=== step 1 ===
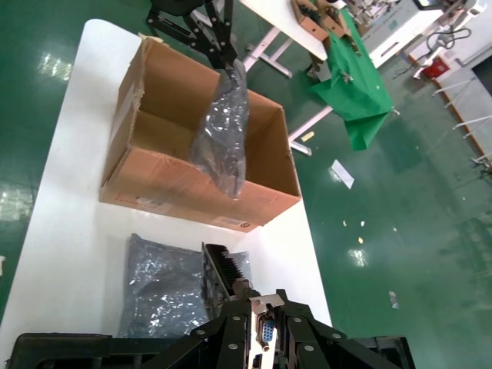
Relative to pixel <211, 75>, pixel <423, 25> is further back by 209.6 centimeters.
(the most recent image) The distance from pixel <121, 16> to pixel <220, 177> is 204.3 centimeters.
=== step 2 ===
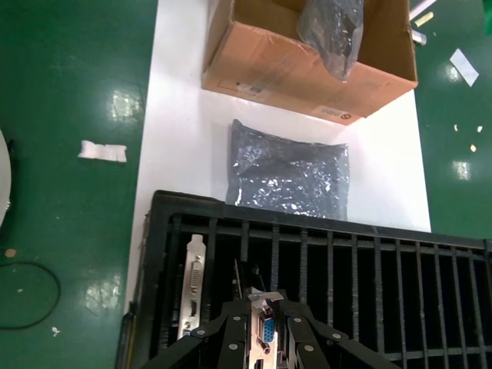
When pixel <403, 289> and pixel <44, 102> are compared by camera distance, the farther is pixel <44, 102>.
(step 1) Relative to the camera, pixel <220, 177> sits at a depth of 39.0 centimeters.
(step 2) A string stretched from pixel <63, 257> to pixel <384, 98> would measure 99.1 centimeters.
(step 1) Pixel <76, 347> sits 26.1 centimeters from the camera.
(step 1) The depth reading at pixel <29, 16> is 150.5 centimeters.
